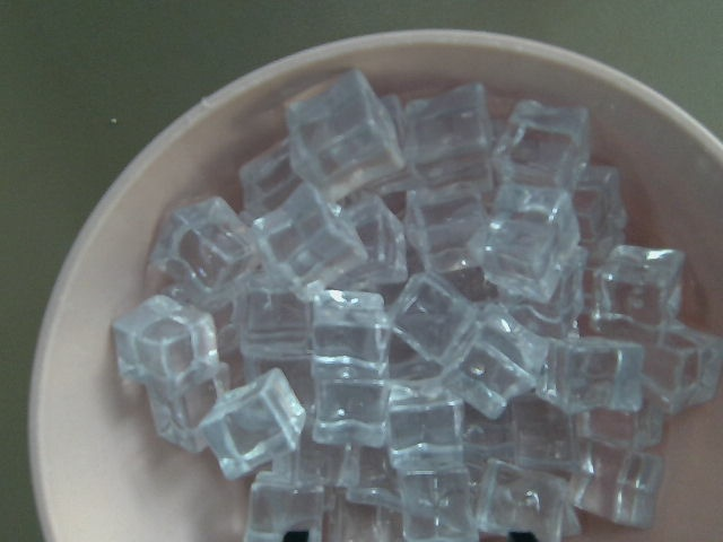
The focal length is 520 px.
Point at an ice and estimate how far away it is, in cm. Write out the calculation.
Location: (252, 426)
Opposite edges: (210, 447), (298, 402)
Apparent size = sqrt((298 - 210)^2 + (447 - 402)^2) = 99 px
Physical size ≈ 2.9 cm
Distance from the camera = focal length * physical size / apparent size = 520 * 2.9 / 99 = 15.2 cm
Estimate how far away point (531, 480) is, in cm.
17.5
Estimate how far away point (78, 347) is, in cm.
14.1
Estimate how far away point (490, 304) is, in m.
0.157
